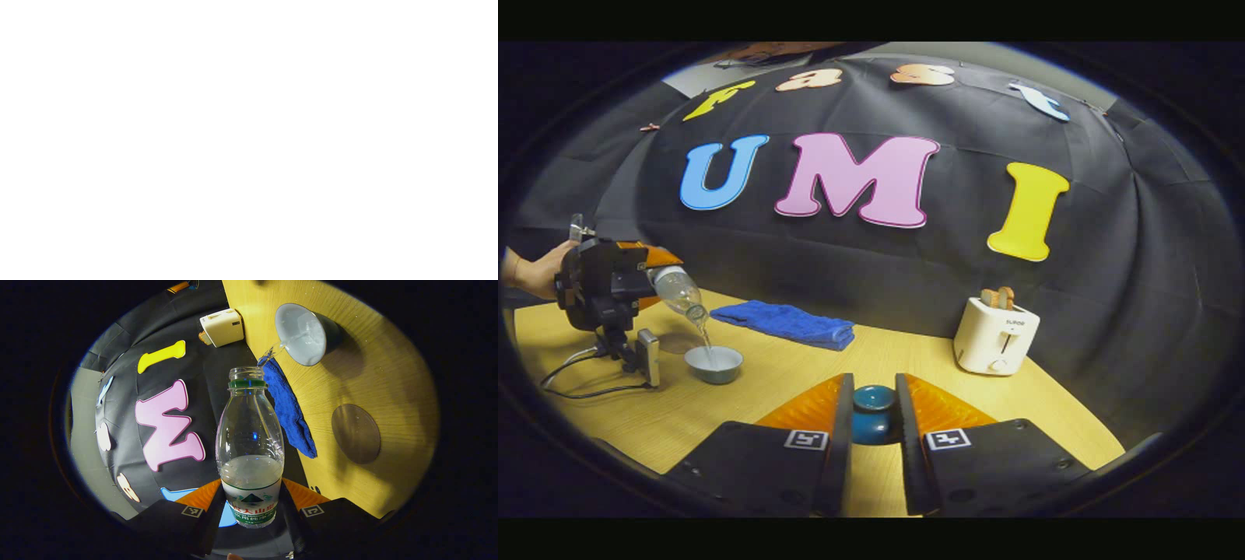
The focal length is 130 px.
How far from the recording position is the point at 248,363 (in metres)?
0.463

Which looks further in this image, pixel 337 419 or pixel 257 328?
pixel 257 328

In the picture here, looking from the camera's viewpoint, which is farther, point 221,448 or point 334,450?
point 334,450

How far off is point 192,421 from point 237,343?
1.450 ft

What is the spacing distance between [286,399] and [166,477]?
1.796 feet

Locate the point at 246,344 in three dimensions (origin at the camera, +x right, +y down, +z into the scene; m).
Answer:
(-0.010, -0.416, 0.477)

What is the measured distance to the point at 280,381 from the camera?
0.869ft

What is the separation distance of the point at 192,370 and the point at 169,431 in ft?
0.961

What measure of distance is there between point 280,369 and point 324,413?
0.160 meters

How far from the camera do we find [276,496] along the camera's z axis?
10.0cm

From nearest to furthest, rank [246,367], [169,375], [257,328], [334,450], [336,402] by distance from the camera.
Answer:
[246,367] → [336,402] → [334,450] → [257,328] → [169,375]

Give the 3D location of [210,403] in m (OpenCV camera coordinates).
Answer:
(-0.135, -0.076, 0.424)

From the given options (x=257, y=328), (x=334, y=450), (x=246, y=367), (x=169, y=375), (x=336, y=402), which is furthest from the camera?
(x=169, y=375)

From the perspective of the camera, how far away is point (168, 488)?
37.9cm

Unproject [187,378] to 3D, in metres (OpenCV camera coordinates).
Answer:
(-0.241, -0.199, 0.428)

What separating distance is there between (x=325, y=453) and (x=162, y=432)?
52.4 centimetres

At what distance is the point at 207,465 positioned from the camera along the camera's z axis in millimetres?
395

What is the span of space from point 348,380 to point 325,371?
0.037m

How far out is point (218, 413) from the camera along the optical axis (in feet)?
1.386

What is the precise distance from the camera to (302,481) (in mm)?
441

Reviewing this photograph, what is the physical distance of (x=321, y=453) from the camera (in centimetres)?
23.4

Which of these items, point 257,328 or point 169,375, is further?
point 169,375

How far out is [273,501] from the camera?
0.098m
